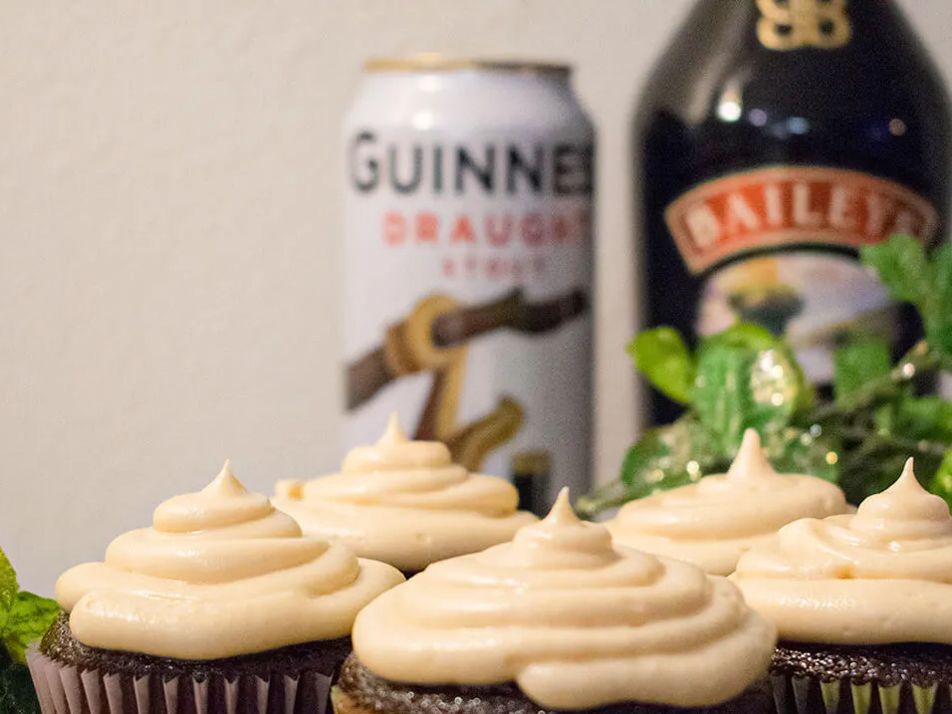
the spot at pixel x=450, y=100 distance from lens - 69 cm
the guinness beer can @ x=473, y=266–the cream cheese frosting @ x=571, y=623 distance - 29 cm
distance from the spot at pixel x=450, y=100 to the red label @ x=794, y=211 - 10 cm
